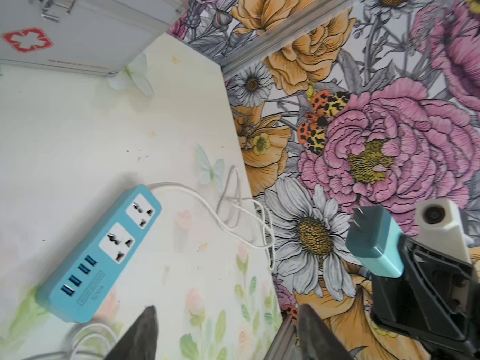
Query: Grasp planning: width of the small teal wall plug? Answer in mm. Roughly is fine. Format: JSON
Result: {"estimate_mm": 43}
Query: How far back from the lens is the small teal wall plug? Answer in mm. Roughly is fine. Format: JSON
Result: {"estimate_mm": 179}
